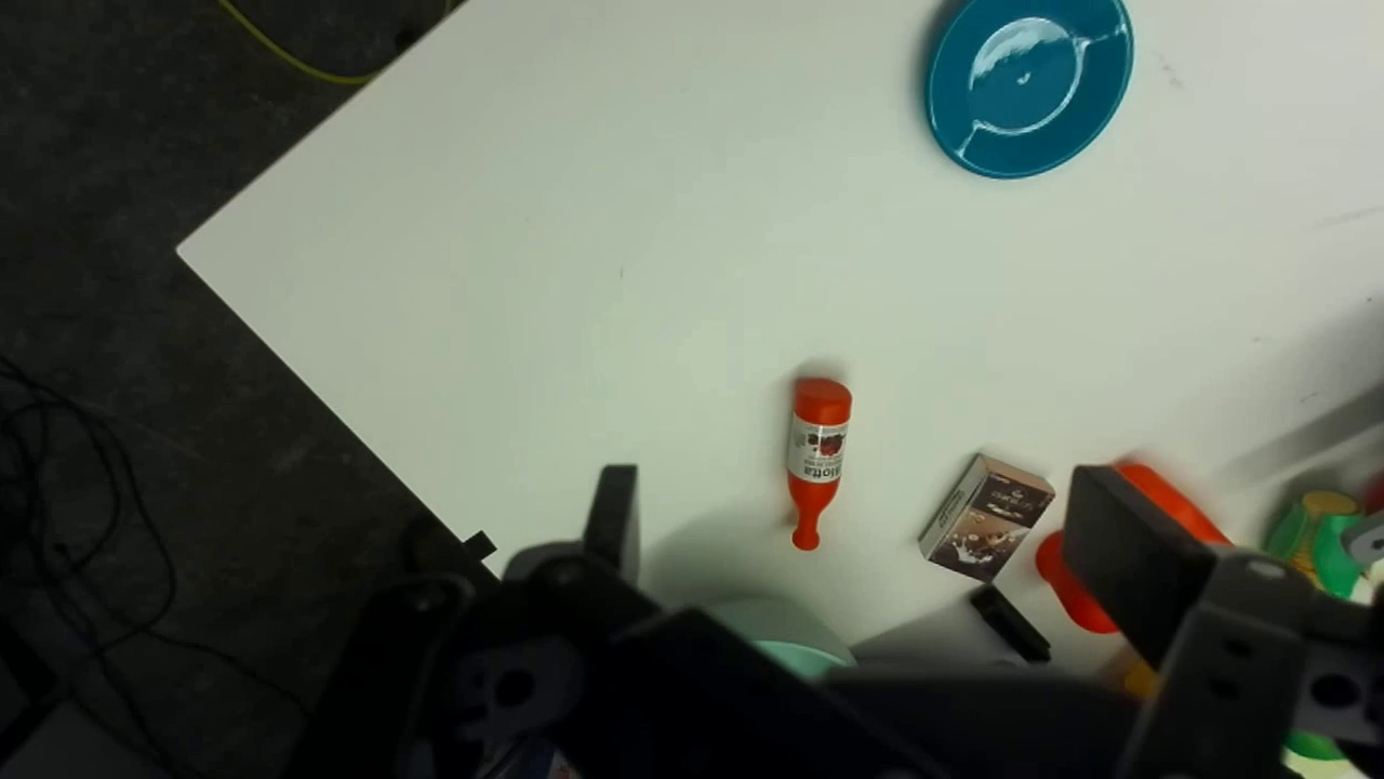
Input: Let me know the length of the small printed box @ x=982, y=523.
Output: around 3.1 inches
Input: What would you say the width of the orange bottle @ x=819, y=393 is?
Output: around 1.3 inches
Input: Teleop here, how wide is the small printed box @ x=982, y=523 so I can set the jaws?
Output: around 2.2 inches
